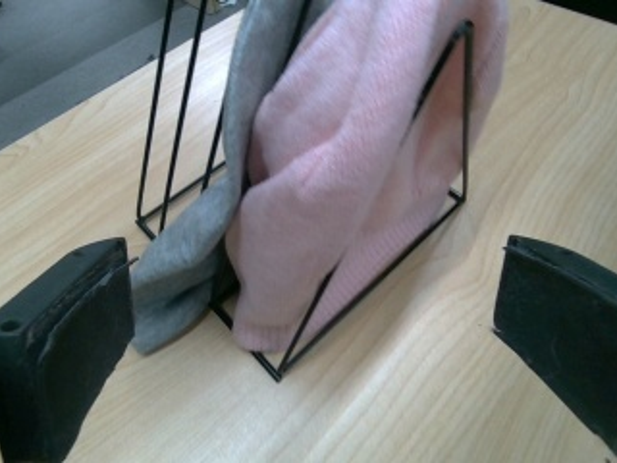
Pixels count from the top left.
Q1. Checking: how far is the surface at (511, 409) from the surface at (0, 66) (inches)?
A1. ~69.5 in

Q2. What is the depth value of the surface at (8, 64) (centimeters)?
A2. ~136.3 cm

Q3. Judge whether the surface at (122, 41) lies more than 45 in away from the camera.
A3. yes

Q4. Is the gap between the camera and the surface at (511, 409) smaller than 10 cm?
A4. no

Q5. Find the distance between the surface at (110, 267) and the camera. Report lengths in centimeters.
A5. ~7.8 cm

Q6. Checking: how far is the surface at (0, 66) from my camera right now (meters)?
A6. ~1.359 m

